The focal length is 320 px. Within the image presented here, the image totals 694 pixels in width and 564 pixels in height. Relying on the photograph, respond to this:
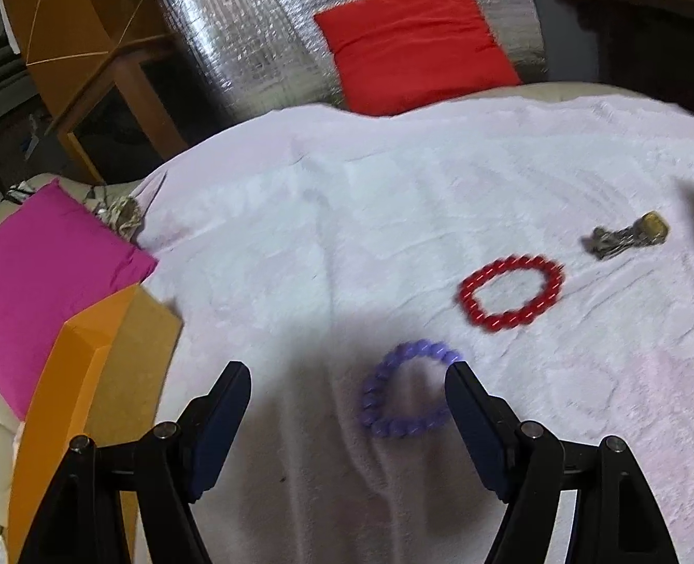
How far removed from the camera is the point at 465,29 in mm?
517

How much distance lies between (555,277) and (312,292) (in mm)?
172

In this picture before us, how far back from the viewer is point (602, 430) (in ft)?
0.331

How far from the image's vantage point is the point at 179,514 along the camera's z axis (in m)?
0.045

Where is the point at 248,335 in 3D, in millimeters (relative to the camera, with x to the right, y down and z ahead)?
(-77, 41, 238)

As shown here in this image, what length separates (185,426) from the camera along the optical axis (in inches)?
2.88

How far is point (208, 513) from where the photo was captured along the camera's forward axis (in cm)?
14.4

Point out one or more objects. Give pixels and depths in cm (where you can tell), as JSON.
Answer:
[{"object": "purple bead bracelet", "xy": [406, 391]}, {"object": "red bead bracelet", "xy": [511, 292]}, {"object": "white towel", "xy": [397, 216], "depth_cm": 26.8}, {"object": "orange box", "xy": [86, 393], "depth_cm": 27.2}]

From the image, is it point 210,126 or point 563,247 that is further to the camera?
point 210,126

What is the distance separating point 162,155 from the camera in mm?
738

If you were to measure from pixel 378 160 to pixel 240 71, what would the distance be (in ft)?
2.313

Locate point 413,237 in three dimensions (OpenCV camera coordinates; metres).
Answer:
(0.051, -0.035, 0.242)

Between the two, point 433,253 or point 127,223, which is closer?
point 433,253

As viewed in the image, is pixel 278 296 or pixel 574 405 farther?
pixel 278 296

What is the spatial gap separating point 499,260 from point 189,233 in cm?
48.2

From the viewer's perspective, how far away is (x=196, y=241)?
44.3 cm

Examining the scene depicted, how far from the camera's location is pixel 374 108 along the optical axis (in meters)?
0.593

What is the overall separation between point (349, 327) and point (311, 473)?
0.307ft
